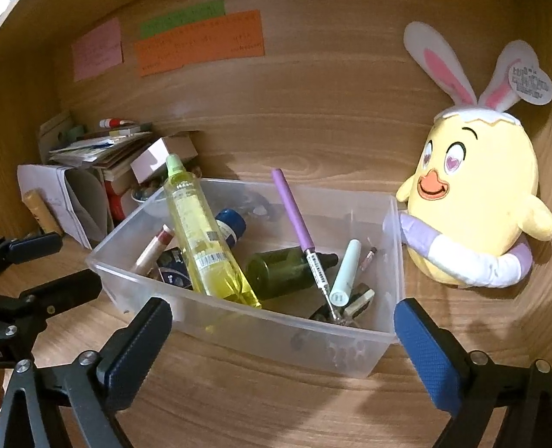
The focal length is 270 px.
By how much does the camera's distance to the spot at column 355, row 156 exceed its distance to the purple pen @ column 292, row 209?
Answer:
approximately 3.2 inches
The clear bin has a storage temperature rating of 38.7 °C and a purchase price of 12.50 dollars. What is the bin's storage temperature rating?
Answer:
The bin's storage temperature rating is 38.7 °C.
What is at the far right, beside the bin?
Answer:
It is a plush chick wearing bunny ears.
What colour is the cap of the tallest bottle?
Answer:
The cap is green.
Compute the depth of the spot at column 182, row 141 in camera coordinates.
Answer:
approximately 14.0 inches
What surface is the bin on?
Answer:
A wooden desk or shelf.
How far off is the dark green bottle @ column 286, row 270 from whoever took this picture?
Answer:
approximately 8.7 inches
